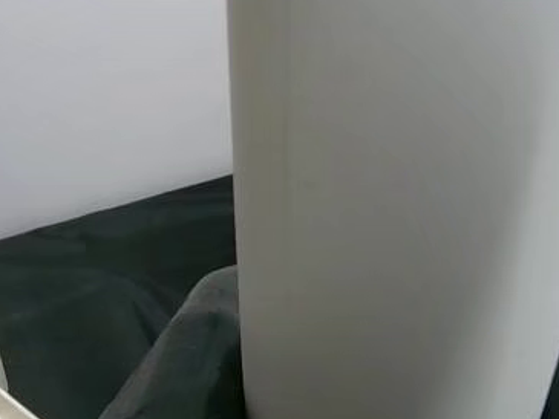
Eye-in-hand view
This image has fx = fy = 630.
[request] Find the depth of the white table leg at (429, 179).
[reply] Somewhere near 5.3cm.
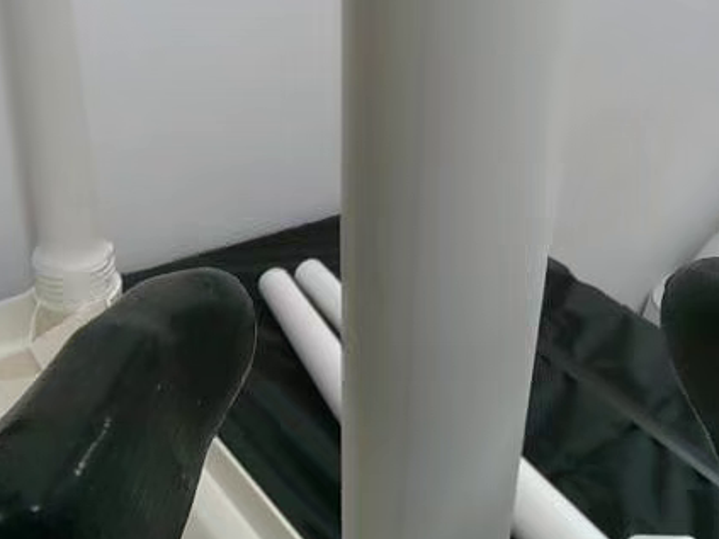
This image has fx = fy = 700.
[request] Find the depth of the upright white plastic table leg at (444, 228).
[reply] Somewhere near 7.9cm.
